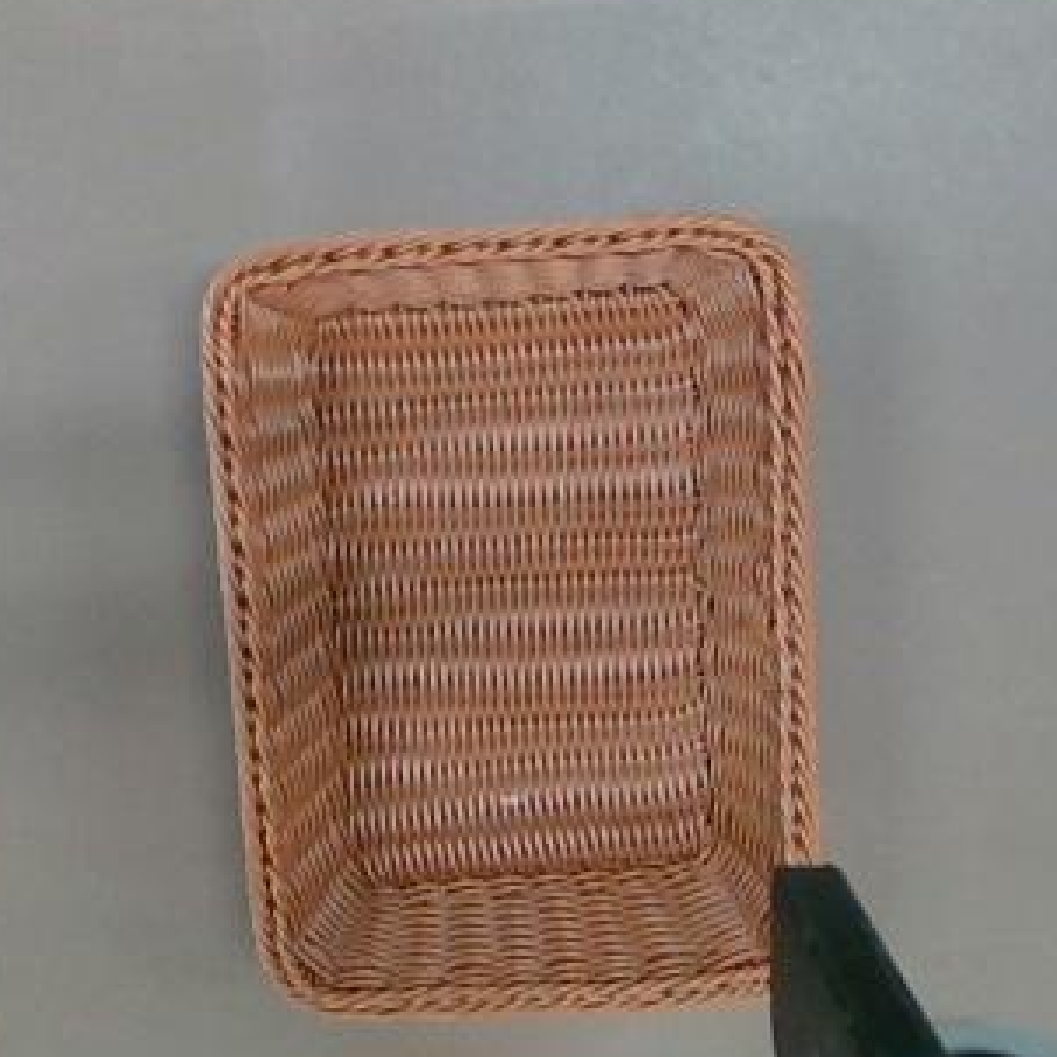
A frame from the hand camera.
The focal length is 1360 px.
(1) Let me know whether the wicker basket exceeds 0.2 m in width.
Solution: Yes
